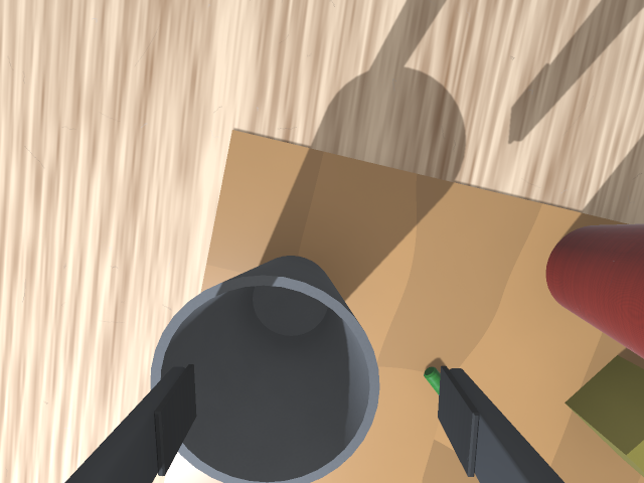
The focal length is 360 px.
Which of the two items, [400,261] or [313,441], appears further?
[400,261]

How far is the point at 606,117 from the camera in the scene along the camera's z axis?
0.621 feet

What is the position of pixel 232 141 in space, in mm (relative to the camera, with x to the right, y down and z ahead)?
(-47, -53, 189)

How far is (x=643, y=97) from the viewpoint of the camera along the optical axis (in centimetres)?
18.8

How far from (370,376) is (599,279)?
0.394 feet

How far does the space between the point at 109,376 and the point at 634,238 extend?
274mm

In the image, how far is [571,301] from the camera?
7.04 inches

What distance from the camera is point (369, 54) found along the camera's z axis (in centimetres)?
18.5

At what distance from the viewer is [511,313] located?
201mm

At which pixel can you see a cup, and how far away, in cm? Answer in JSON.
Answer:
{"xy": [273, 374], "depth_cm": 16.3}

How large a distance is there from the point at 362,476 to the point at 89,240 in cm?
21.0

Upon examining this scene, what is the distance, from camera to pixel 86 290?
200 millimetres

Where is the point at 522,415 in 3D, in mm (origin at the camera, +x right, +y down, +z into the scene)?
(118, 102, 209)

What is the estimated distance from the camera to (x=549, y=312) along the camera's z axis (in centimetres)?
20.1

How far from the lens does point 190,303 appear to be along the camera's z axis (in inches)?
4.04

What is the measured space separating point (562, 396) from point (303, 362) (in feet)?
0.519

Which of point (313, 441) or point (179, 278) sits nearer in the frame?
point (313, 441)

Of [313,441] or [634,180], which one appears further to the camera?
[634,180]
